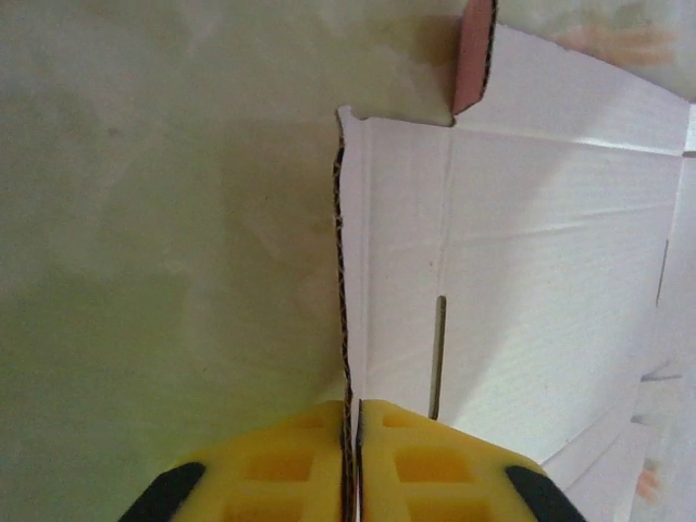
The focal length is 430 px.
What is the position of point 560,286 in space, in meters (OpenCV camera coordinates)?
(0.080, 0.010, 0.161)

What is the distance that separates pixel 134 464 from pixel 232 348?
0.081 feet

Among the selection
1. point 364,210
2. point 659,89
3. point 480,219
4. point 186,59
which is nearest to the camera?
point 186,59

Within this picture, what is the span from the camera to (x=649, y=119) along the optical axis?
185 mm

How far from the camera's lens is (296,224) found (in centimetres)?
8.3

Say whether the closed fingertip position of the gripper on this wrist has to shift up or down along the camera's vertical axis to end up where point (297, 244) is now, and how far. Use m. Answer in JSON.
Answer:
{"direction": "up", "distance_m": 0.033}

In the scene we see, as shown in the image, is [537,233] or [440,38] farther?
[537,233]

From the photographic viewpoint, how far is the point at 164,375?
0.237 feet

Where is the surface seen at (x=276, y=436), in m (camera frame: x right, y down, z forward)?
(-0.012, 0.030, 0.072)

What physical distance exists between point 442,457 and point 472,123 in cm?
8.0

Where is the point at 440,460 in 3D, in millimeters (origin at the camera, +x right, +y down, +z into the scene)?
(15, 33, 70)

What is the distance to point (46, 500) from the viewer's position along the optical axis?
6.4 cm

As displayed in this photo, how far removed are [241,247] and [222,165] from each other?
0.048ft

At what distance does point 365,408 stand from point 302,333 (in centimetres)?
2.0

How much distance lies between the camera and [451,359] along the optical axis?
12.5cm

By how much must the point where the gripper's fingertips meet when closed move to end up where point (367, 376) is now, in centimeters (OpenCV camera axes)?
(0.3, -0.2, 0.8)

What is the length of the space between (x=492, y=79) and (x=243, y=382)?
9.6 cm

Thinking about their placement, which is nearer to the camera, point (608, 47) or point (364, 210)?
point (364, 210)

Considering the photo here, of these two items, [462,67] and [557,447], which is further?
[557,447]

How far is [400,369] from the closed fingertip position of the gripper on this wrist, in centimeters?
2.0

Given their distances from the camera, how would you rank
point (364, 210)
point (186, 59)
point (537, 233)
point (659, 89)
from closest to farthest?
point (186, 59) < point (364, 210) < point (537, 233) < point (659, 89)

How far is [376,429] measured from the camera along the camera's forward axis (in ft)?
0.24

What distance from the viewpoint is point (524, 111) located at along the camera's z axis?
0.12 meters

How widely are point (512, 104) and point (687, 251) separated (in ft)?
0.73

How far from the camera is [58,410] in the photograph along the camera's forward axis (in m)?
0.06

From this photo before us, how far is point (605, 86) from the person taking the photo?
15.3cm

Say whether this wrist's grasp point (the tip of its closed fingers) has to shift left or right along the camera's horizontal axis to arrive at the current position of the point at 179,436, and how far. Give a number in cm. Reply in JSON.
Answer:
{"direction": "left", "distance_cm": 3.1}
